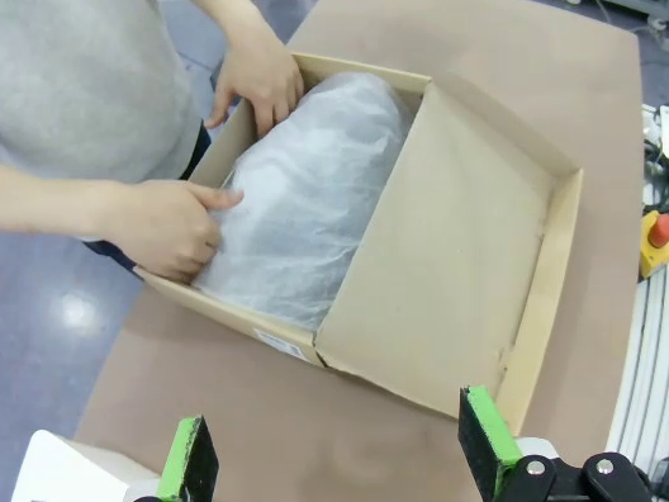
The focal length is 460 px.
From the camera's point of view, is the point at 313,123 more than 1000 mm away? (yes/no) No
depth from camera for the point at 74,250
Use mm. 1839 mm
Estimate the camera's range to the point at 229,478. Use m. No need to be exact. 0.46 m
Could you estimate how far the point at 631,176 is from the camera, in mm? 544 mm
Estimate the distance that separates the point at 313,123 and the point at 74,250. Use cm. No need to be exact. 177 cm
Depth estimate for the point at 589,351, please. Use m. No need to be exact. 0.46 m
